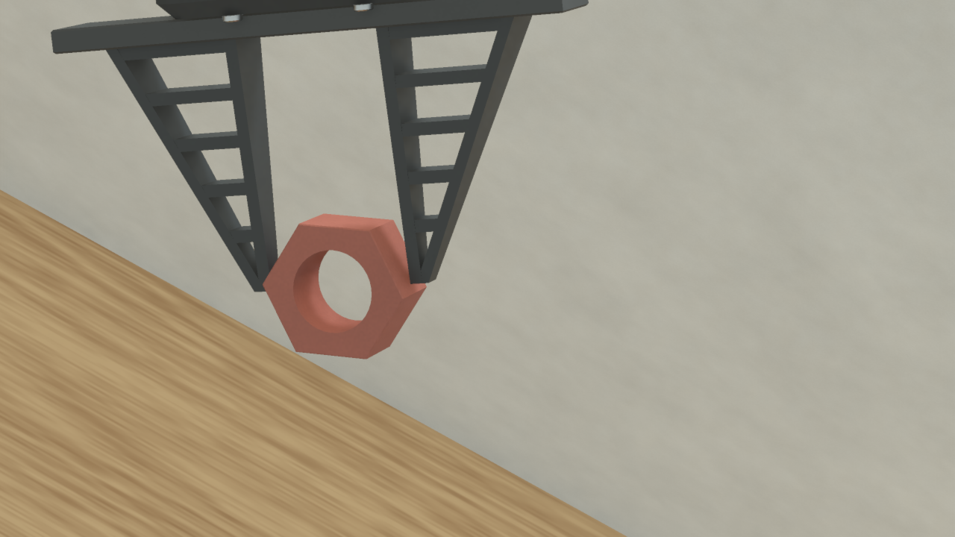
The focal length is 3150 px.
Query: How much is the width of the nut at (307,300)?
Result: 1.4 inches
